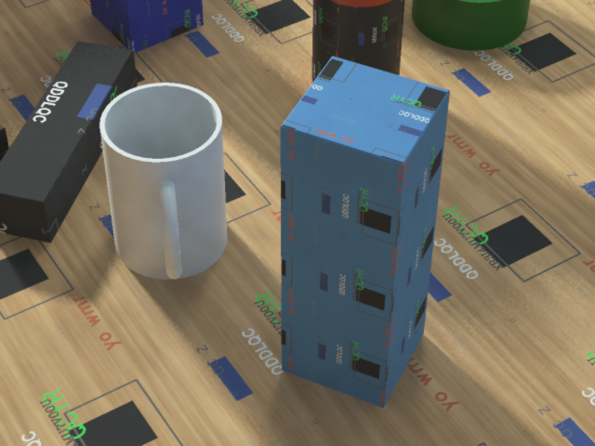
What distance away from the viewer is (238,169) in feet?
3.308

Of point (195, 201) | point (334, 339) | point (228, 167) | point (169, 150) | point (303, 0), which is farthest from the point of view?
point (303, 0)

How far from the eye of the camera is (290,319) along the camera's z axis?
833mm

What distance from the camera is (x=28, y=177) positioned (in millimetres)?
942

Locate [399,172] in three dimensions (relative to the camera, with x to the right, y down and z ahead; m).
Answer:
(0.053, -0.027, 0.710)

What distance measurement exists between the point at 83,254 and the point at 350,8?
0.260 metres

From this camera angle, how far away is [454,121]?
3.441 feet

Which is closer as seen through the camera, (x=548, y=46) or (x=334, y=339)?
(x=334, y=339)

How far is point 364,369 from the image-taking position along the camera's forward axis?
833 millimetres

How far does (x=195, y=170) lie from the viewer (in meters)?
0.868

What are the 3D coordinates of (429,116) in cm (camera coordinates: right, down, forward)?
(7.1, -5.8, 73.2)

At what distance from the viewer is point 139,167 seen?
858mm

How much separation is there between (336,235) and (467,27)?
38.9cm

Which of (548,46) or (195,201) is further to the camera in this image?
(548,46)

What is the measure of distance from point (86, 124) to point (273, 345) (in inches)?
8.85

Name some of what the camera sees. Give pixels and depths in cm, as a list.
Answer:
- box (61,140): 96.9 cm

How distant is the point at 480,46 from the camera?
3.641 ft

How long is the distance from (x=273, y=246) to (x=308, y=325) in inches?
5.24
